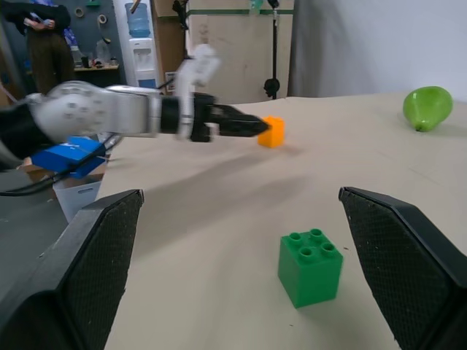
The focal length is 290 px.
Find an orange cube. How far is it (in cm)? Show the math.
Pixel: (271, 138)
Endpoints: (268, 146), (277, 117)
Apparent size = sqrt((277 - 268)^2 + (146 - 117)^2) = 30 px
Real size: about 4.7 cm
Depth = focal length * real size / apparent size = 290 * 4.7 / 30 = 45.4 cm
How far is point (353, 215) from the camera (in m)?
0.097
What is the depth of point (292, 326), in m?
0.186
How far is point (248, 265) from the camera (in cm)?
23.4
